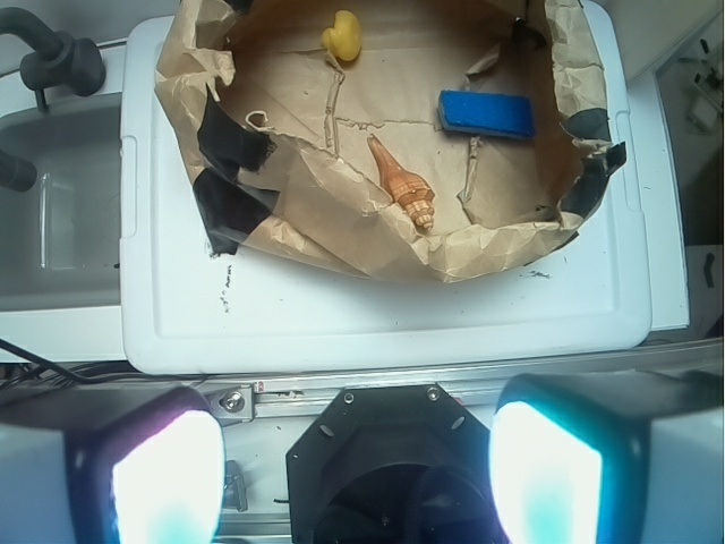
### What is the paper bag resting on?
A white plastic lid or tray

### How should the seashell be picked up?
Gently, around its wider middle

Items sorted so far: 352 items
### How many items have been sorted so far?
352 items

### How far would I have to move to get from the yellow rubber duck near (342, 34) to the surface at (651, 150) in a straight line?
11.3 inches

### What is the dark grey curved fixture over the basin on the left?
It is a faucet for the sink.

